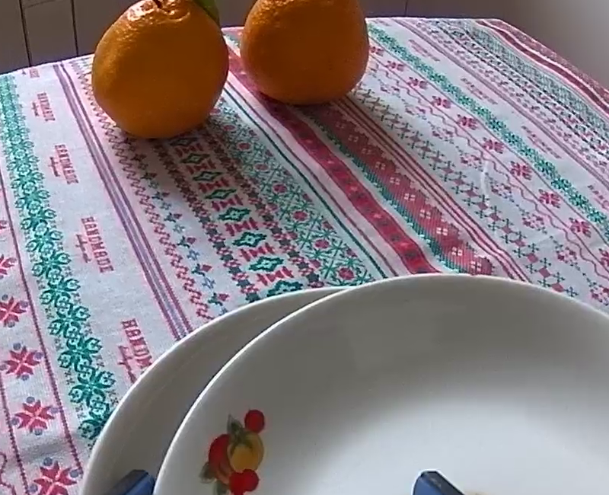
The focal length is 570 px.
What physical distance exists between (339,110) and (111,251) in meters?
0.187

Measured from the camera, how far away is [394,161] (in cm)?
33.4

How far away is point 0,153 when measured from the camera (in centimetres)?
29.5

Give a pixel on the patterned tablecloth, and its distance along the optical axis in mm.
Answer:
[371, 178], 318 mm

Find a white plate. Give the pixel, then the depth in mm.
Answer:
(486,414), 169 mm

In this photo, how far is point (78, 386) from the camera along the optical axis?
201 millimetres

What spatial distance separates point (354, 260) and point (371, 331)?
0.328 feet

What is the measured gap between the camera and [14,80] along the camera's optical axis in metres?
0.360

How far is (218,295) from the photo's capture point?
0.244 meters

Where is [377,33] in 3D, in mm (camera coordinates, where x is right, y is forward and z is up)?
(65, 482, 194)

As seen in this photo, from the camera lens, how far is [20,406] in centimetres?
19.0

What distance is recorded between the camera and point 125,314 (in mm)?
228

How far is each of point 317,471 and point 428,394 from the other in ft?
0.142

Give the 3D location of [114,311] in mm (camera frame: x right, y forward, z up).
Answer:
(-80, 228, -25)

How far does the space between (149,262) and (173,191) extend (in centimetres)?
5.2

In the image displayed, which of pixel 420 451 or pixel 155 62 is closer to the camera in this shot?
pixel 420 451

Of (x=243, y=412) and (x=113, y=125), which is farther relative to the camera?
(x=113, y=125)

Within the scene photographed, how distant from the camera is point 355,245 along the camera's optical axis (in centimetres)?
27.6

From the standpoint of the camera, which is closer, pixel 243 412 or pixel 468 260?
pixel 243 412
